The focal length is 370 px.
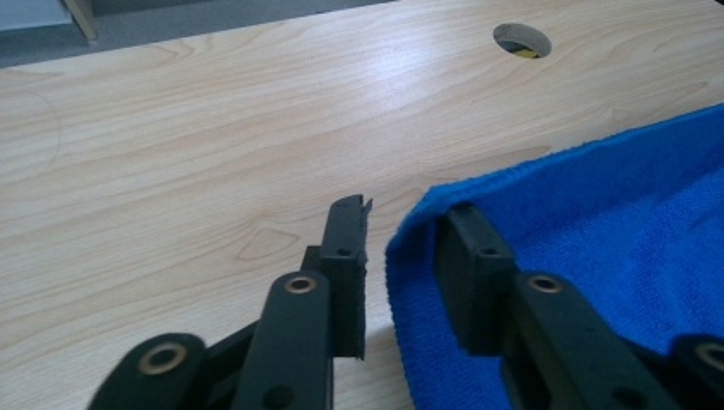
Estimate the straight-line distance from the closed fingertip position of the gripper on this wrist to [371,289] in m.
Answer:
0.072

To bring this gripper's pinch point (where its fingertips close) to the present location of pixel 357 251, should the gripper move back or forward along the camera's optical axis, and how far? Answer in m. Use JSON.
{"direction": "back", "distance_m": 0.034}

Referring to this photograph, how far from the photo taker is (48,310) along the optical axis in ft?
0.524

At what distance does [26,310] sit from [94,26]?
1337 mm

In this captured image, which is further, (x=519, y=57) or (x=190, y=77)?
(x=519, y=57)

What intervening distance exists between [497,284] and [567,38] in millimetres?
324

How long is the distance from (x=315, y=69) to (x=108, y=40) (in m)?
1.217

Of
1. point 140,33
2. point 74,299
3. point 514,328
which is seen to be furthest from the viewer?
point 140,33

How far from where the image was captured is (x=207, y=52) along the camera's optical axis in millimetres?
263

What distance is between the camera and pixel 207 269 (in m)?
0.176

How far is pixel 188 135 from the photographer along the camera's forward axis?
0.720 ft

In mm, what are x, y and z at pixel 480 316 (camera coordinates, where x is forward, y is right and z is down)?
(77, 24, 23)

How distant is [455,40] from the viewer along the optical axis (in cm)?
29.8

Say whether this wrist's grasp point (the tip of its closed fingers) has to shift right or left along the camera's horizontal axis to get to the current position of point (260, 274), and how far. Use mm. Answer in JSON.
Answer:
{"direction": "left", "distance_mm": 58}

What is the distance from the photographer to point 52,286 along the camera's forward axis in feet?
0.542

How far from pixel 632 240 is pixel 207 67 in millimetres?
281

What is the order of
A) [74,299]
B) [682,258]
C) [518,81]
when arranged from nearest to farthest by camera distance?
[74,299]
[682,258]
[518,81]

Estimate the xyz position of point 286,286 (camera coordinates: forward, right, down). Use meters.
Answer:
(0.072, -0.015, 0.016)

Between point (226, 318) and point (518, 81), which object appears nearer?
point (226, 318)

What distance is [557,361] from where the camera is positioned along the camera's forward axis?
0.054m

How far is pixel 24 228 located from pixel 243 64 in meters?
0.159

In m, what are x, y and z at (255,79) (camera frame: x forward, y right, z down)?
(0.252, -0.073, -0.086)

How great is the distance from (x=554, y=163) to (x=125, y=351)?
0.606 ft

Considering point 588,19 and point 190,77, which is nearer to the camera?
point 190,77

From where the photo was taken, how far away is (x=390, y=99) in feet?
0.828

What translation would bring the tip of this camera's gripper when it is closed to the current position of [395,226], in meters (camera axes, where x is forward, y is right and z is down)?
(0.085, 0.008, 0.004)

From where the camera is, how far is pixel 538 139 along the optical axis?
24.4 cm
